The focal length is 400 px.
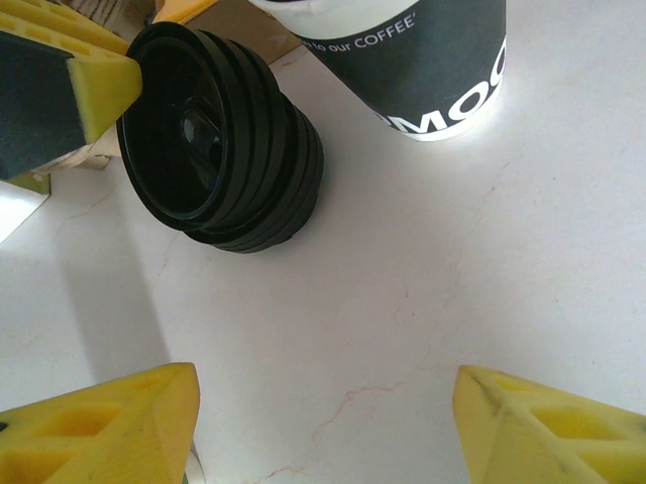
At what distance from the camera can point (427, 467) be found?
0.165 m

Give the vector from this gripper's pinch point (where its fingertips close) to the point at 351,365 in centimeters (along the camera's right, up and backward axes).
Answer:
(1.3, -2.6, -9.8)

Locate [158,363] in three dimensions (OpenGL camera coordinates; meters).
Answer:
(-0.107, -0.080, -0.260)

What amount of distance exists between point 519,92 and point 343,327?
0.139m

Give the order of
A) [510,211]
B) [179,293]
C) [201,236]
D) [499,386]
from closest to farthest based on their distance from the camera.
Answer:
[499,386] < [510,211] < [201,236] < [179,293]

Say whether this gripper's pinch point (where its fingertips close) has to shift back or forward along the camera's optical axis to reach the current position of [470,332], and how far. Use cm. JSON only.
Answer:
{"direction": "forward", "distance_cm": 7.5}

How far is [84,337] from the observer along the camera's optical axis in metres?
0.308

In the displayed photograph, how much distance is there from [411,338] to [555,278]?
6.5 centimetres

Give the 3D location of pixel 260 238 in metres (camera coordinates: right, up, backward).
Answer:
(-0.031, 0.002, -0.202)

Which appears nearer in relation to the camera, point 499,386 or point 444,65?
point 499,386

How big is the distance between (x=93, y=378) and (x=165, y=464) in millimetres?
261

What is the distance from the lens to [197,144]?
0.650ft

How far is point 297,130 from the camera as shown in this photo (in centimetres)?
19.0

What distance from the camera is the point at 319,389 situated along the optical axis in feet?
0.649

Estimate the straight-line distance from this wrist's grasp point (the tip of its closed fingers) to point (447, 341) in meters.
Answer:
0.096

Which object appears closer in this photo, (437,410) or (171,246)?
(437,410)

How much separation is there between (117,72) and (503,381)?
0.179 metres

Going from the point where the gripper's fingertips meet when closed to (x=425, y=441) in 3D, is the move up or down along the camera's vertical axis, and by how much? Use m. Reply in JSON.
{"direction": "down", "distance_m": 0.051}

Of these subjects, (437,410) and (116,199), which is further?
(116,199)

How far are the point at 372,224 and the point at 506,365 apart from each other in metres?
0.089

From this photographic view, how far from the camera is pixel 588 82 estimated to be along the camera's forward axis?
168 mm

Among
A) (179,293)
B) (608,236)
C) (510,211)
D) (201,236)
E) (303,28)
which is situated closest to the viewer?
(303,28)

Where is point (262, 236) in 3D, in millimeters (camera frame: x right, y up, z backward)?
(-30, 3, -202)

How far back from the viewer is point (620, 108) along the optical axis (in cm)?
16.0

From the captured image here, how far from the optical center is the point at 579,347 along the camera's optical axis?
0.148m

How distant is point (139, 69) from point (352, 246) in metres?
0.131

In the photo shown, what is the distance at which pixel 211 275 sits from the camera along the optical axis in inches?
10.00
